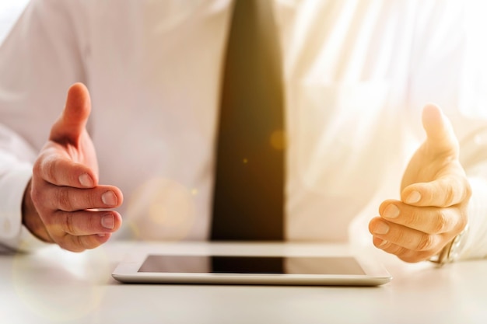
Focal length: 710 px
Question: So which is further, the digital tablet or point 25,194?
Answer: point 25,194

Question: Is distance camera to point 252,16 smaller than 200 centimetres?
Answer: yes

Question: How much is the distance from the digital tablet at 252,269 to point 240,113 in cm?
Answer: 27.2 centimetres

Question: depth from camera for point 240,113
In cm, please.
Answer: 85.5 centimetres

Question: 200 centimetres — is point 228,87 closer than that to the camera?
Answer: yes

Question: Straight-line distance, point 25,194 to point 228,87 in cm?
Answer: 26.5 centimetres

